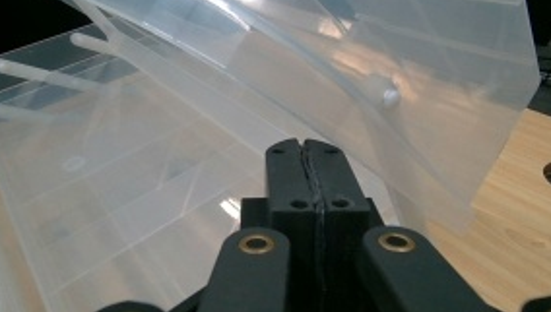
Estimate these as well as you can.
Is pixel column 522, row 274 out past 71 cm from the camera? No
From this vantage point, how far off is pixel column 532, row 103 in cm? 162.7
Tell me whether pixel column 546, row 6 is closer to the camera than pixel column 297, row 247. No
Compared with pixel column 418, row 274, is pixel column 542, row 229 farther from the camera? Yes
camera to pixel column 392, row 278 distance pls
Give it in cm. 6.3
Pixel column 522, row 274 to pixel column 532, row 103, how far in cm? 156.8
